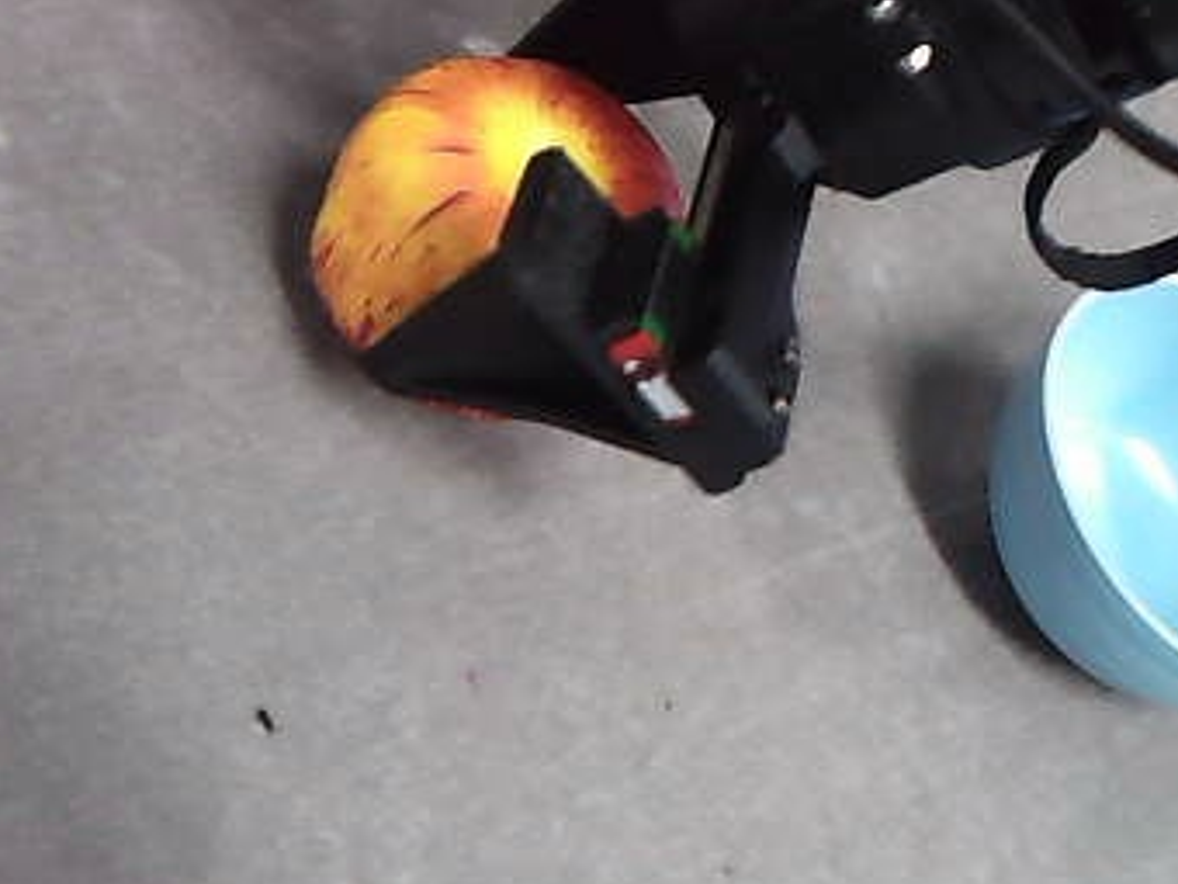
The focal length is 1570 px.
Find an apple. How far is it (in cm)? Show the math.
Pixel: (431, 164)
Edge pixels: (313, 242), (626, 110)
Size in pixels = √((626 - 313)² + (242 - 110)²) = 340 px
True size ≈ 7.1 cm
Depth = focal length · true size / size in pixels = 1570 · 7.1 / 340 = 32.8 cm
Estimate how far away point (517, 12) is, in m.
0.424
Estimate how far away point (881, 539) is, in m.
0.415
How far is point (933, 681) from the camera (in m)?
0.405
